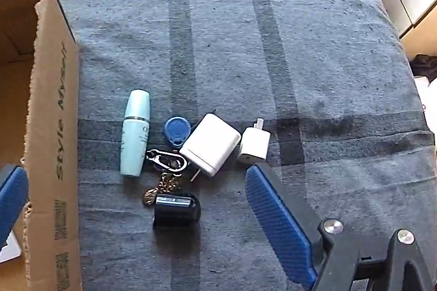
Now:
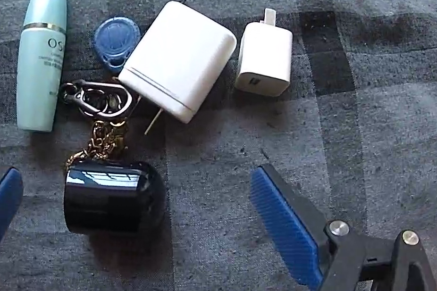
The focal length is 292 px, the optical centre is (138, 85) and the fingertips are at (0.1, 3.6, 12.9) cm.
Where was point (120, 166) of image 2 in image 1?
[180, 195]
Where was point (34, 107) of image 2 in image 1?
[133, 163]
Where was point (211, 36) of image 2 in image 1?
[228, 134]
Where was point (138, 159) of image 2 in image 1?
[186, 193]
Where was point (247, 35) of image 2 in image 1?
[246, 134]
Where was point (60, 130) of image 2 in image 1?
[142, 176]
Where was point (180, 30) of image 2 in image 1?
[213, 130]
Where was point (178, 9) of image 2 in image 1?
[212, 118]
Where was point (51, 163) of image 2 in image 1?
[134, 194]
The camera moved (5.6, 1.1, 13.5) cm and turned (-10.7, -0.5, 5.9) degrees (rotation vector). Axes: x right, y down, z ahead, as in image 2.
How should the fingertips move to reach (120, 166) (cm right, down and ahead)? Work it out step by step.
Match in image 1: (180, 195)
Lens distortion: too large to triangulate
Depth by eye: about 12.5 cm
Right of the camera = (x - centre x) * depth / focal length = (120 - 138) * 12.5 / 292 = -0.8 cm
Down from the camera = (y - centre y) * depth / focal length = (166 - 85) * 12.5 / 292 = 3.5 cm
From the fingertips = (right, down, depth) - fingertips = (-0.8, 3.5, 12.5) - (0.1, 3.6, 12.9) = (-0.9, -0.1, -0.4) cm
Would the fingertips close on that exact spot? yes
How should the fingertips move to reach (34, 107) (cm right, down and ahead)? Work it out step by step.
Match in image 1: (133, 163)
Lens distortion: small
With the camera's turn undone = (133, 163) rotated by (10.7, 0.5, -5.9) degrees = (141, 107)
Shift in x = 141 - 34 = 107 px
Pixels from centre = 141 - 138 = 3 px
Depth = (focal length * move right - pixels from centre * move ahead) / shift = (292 * 5.6 - 3 * 13.5) / 107 = (1635.2 - 40.5) / 107 = 1594.7 / 107 = 14.9 cm
Right of the camera: about -5.6 cm
Down from the camera: about 1.2 cm
From the fingertips = (right, down, depth) - fingertips = (-5.6, 1.2, 14.9) - (0.1, 3.6, 12.9) = (-5.7, -2.4, 2.0) cm
Would the fingertips close on that exact spot? no
